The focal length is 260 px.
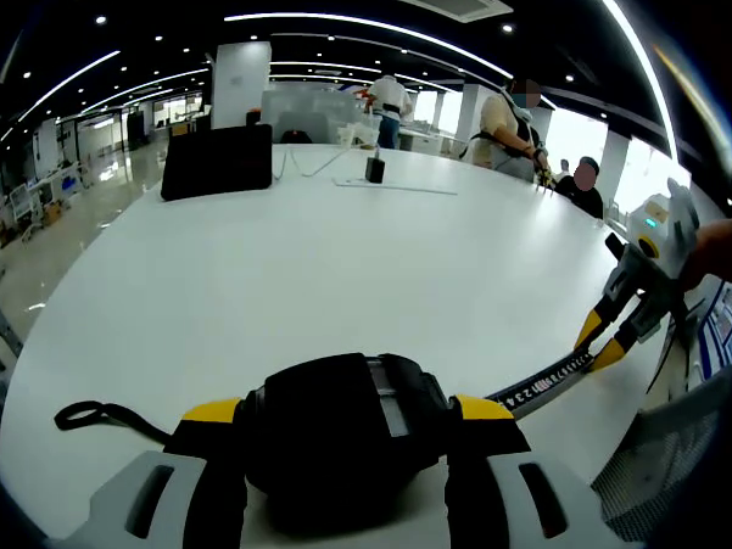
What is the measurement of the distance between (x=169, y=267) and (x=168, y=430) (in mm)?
197

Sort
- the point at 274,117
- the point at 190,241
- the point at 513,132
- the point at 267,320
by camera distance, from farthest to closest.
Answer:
the point at 513,132
the point at 274,117
the point at 190,241
the point at 267,320

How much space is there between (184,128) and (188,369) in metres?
5.953

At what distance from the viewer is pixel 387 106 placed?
2.225 m

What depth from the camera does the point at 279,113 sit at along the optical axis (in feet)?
3.245

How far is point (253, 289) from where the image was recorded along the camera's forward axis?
9.09 inches

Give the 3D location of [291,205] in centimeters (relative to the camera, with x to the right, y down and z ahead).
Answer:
(-12.3, -11.7, 40.8)

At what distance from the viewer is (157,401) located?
0.389 feet

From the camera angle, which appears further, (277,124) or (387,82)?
(387,82)

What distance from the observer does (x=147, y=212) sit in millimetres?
343

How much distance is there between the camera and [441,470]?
0.404ft

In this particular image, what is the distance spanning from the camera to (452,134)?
5.226 m

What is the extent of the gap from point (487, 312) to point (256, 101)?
17.838ft

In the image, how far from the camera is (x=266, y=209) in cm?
38.0

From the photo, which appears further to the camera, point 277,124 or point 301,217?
point 277,124

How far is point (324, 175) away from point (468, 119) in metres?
6.076

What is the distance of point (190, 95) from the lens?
3.416 metres

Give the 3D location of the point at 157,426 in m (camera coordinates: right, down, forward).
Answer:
(-0.135, 0.099, 0.104)

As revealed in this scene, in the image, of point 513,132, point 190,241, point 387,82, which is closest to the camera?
point 190,241

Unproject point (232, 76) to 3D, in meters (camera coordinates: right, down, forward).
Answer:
(-2.444, -3.772, 3.268)

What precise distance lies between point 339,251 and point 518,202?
726mm

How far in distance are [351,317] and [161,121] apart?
6337mm

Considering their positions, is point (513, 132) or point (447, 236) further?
point (513, 132)
